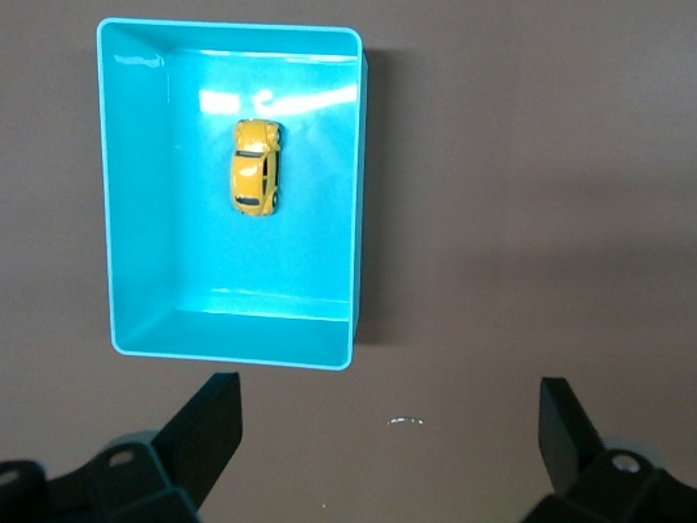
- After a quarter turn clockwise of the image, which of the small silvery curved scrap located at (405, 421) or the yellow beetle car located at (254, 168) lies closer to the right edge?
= the yellow beetle car
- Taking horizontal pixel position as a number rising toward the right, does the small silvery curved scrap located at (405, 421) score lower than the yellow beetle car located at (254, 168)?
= no
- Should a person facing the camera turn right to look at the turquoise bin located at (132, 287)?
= yes
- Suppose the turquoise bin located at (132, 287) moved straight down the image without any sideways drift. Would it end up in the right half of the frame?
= no
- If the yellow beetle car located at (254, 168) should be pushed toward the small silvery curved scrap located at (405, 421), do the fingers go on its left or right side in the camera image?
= left
